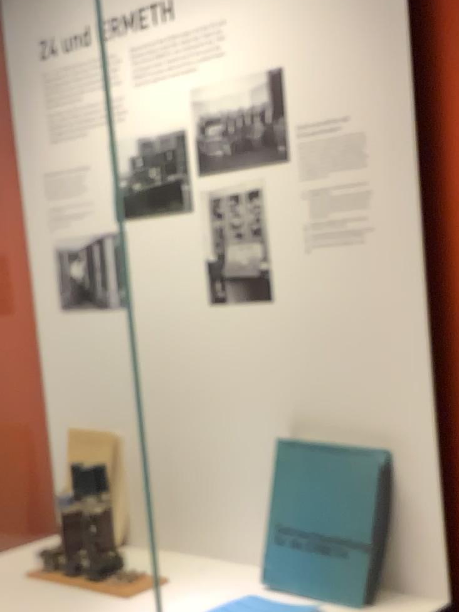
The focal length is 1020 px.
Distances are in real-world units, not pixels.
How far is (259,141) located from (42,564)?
0.83 metres

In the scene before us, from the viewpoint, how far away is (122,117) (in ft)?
6.03

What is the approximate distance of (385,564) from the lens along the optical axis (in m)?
1.52

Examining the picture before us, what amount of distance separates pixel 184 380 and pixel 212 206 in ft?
1.03

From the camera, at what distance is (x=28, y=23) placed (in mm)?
1999

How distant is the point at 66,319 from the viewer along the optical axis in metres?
2.02

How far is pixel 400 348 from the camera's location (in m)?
1.49

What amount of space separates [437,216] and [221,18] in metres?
0.51

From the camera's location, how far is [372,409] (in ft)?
5.03

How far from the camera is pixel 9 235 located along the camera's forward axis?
216cm

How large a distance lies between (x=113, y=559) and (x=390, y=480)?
0.54 meters

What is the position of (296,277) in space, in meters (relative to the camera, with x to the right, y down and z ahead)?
(0.11, -0.04, 1.62)

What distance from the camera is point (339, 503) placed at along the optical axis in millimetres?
1521

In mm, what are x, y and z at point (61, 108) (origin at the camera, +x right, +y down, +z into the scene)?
(-316, -372, 1940)

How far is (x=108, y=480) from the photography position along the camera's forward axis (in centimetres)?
193

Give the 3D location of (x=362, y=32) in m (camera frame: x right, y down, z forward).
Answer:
(0.19, -0.39, 1.48)
